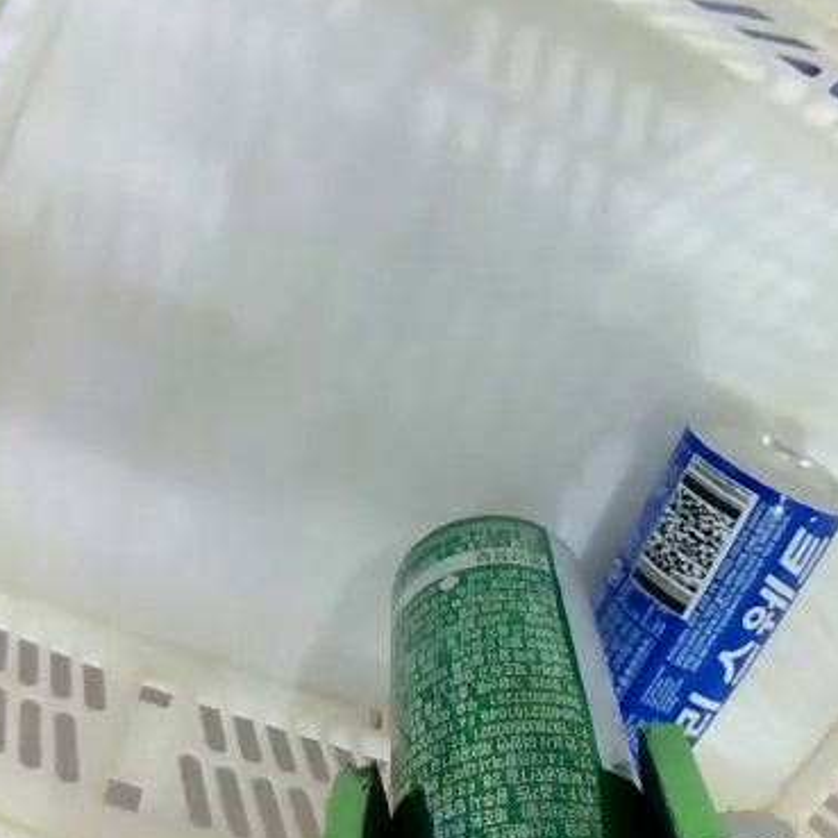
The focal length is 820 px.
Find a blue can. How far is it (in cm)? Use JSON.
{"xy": [721, 573], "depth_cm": 21.3}
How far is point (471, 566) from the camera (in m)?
0.182
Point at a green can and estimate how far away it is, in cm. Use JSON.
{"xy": [498, 730], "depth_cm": 14.0}
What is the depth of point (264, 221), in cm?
20.5
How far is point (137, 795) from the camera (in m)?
0.209
